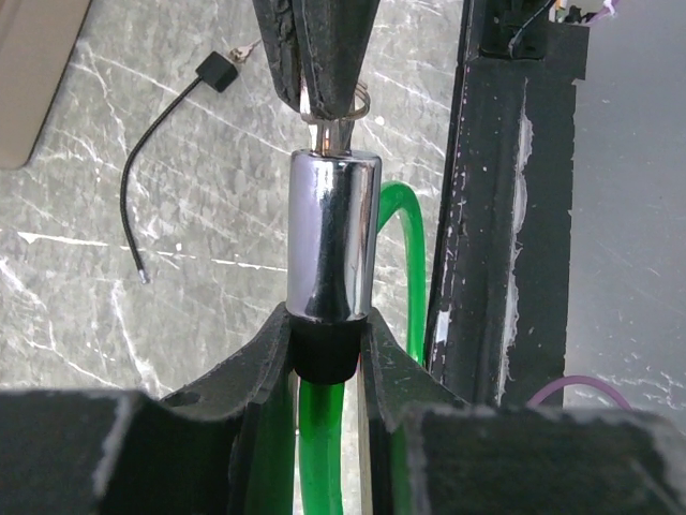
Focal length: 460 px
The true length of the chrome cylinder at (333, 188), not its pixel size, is 0.039 m.
